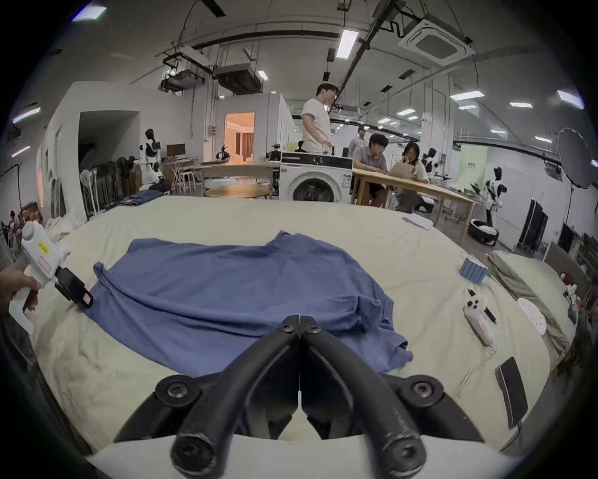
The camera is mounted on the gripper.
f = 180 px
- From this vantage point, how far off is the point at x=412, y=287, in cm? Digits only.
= 35.1
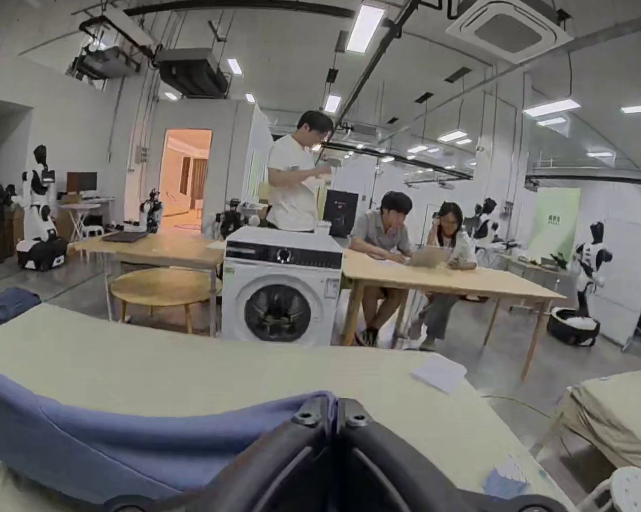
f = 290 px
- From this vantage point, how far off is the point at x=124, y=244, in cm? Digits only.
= 144.3
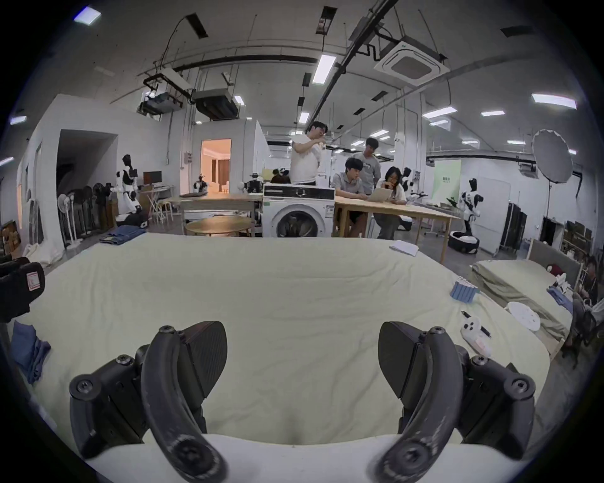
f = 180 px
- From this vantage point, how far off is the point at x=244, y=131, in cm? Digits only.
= 515.6
